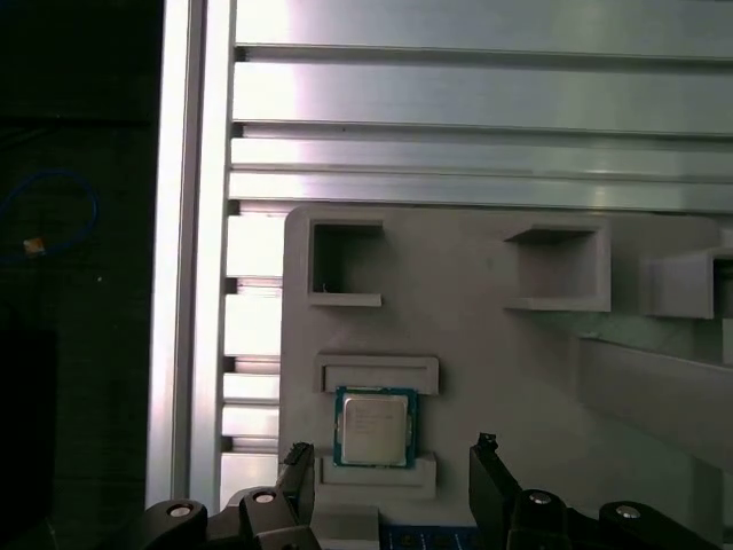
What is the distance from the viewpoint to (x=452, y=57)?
0.23 meters

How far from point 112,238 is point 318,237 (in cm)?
106.9

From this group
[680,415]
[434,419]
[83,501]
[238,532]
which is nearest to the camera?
[238,532]

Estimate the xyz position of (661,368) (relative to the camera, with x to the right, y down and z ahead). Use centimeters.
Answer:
(10.3, 3.0, 15.6)

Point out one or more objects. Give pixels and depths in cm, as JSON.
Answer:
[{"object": "cpu", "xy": [376, 426], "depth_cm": 20.8}, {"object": "large grey moulded tray", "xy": [481, 379], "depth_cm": 22.2}]

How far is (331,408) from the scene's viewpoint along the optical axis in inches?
8.73

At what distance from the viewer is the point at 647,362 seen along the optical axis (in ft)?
0.54

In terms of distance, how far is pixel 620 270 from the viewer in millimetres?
223

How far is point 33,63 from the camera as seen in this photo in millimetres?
1104

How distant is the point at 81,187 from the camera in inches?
43.07

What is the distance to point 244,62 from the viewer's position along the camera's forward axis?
23.5cm

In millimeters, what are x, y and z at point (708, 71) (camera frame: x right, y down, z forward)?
(178, -109, 233)

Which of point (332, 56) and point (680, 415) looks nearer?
point (680, 415)

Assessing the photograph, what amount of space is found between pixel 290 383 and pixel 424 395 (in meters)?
0.07

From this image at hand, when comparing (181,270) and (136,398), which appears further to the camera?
(136,398)

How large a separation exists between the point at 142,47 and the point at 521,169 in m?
1.19

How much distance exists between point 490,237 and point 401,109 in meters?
0.08

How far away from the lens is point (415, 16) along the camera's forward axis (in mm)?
234
